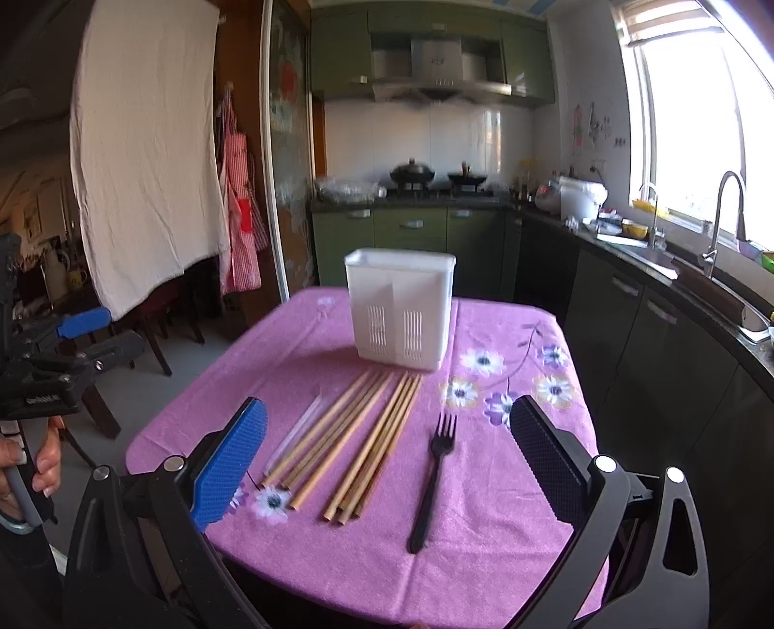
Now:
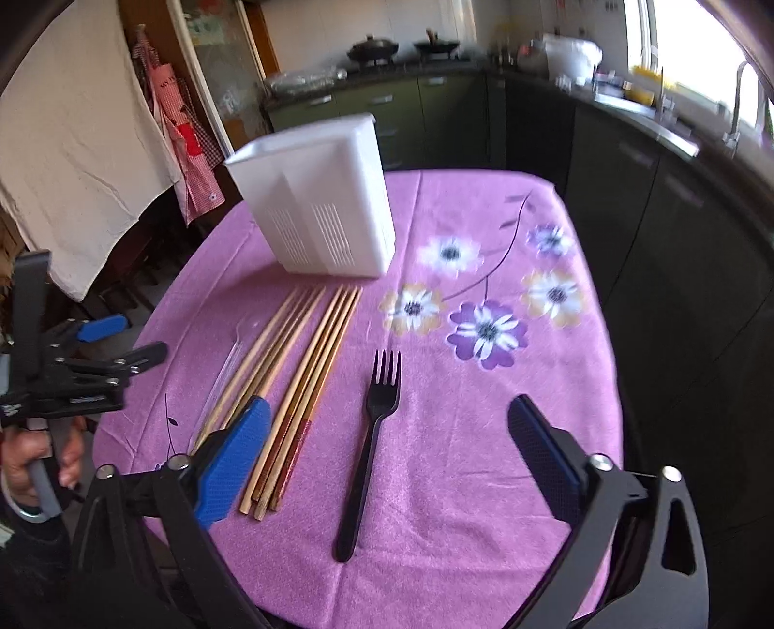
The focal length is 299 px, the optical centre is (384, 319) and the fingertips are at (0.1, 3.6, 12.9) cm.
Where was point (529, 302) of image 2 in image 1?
[537, 393]
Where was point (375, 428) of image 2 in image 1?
[440, 462]
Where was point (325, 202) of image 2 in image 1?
[415, 311]
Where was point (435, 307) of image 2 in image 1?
[475, 394]
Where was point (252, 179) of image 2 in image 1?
[364, 281]
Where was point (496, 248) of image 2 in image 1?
[515, 359]
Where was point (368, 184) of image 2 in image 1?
[446, 305]
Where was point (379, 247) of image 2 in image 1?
[441, 350]
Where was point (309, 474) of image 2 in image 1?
[387, 491]
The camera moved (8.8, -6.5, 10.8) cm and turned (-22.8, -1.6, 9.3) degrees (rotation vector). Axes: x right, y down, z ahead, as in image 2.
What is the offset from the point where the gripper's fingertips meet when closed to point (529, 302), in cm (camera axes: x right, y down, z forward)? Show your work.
Same point in image 1: (537, 393)
Lens distortion: too large to triangulate
Depth ~ 26.1 cm
Right of the camera ~ 13.8 cm
Down from the camera ~ -1.6 cm
From the fingertips = (right, down, depth) - fingertips = (13.8, -1.6, 26.1) - (0.1, 3.6, 12.9) = (13.7, -5.2, 13.2) cm
Between the fingers? no
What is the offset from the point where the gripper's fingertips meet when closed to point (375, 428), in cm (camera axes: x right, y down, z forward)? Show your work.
Same point in image 1: (440, 462)
Lens distortion: too large to triangulate
Depth ~ 21.3 cm
Right of the camera ~ -0.7 cm
Down from the camera ~ 8.2 cm
From the fingertips = (right, down, depth) - fingertips = (-0.7, 8.2, 21.3) - (0.1, 3.6, 12.9) = (-0.8, 4.6, 8.4) cm
Between the fingers? no
